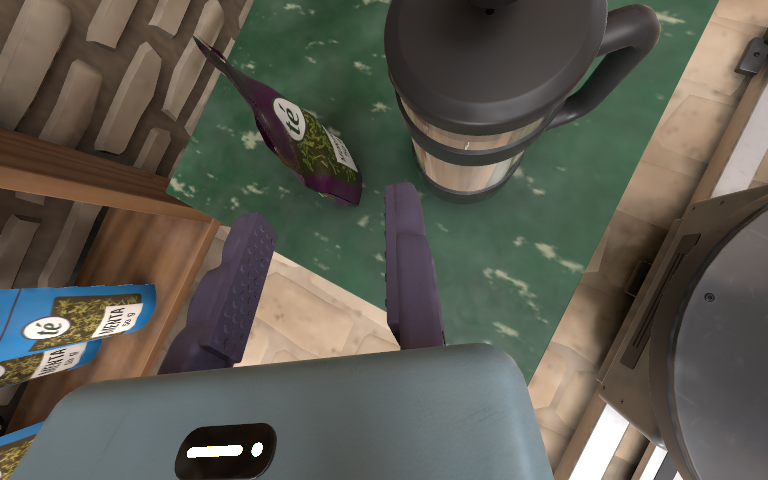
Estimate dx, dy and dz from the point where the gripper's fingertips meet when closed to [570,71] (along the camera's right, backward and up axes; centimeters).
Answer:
(7.7, -1.0, 5.6)

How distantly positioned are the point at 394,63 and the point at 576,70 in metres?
0.079

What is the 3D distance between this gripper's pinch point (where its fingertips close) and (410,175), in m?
0.220

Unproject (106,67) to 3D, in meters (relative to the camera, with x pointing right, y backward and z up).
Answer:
(-0.450, -0.492, 0.280)

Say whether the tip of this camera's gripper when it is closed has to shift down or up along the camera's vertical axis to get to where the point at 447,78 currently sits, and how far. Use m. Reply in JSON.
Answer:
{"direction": "up", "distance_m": 0.057}

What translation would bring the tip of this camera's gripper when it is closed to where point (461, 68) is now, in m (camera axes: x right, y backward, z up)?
(0.033, -0.017, 0.061)

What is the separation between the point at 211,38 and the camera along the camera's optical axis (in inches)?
24.17

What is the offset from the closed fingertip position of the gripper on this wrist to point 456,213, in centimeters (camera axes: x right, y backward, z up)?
(7.4, -19.9, 1.3)

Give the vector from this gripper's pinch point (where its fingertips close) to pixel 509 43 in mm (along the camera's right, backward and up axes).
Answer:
(53, -13, 70)

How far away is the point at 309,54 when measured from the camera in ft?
1.200

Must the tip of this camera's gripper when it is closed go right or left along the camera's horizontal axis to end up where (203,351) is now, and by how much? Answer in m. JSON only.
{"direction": "left", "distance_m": 0.054}

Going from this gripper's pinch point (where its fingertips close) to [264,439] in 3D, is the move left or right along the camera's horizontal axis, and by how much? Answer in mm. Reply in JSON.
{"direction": "left", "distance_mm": 22}

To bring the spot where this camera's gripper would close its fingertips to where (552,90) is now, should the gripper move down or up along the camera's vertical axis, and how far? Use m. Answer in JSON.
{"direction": "up", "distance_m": 0.048}

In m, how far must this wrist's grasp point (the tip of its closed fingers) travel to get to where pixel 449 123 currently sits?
0.054

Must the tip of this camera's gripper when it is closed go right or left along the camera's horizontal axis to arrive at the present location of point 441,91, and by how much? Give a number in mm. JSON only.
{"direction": "right", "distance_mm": 24}

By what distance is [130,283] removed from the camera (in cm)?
55.1

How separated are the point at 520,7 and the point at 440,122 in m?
0.056

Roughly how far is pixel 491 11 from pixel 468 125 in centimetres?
4.8

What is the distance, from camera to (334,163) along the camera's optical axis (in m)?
0.272

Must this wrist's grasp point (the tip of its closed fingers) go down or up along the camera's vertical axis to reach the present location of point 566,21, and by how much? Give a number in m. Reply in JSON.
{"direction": "up", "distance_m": 0.077}
